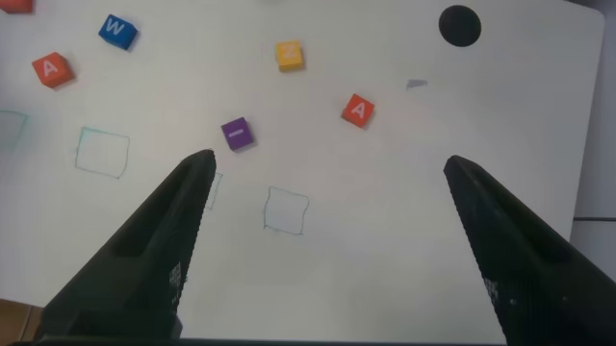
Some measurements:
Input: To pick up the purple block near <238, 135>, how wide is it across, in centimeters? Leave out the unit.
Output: 2.9
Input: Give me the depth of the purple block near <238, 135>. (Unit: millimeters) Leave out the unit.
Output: 367
